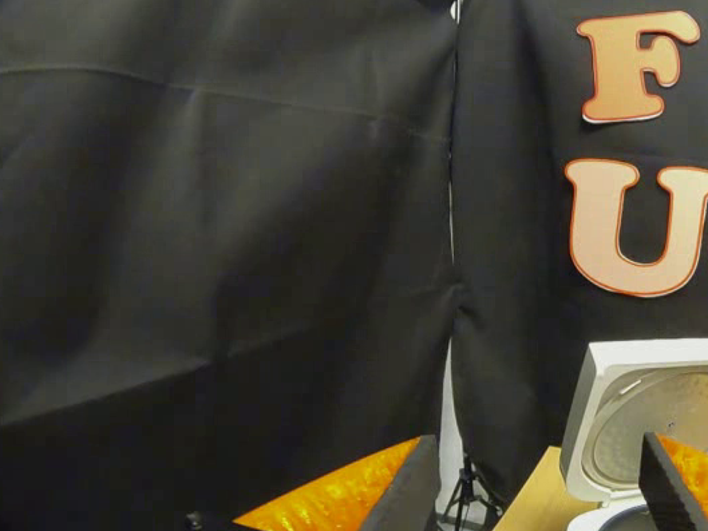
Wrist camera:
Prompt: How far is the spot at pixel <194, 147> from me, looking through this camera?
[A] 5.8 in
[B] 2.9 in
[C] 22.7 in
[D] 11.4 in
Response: C

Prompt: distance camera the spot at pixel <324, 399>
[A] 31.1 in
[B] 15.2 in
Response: A

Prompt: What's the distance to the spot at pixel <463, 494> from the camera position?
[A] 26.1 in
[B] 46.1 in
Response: B

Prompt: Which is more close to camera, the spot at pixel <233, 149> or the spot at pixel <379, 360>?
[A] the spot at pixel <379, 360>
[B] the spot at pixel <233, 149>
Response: B

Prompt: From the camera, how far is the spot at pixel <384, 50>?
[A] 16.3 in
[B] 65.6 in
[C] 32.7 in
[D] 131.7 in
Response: C

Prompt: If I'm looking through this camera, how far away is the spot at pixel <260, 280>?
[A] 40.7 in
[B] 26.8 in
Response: B

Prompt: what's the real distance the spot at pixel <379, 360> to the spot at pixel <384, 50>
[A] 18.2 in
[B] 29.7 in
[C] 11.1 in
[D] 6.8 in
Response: B

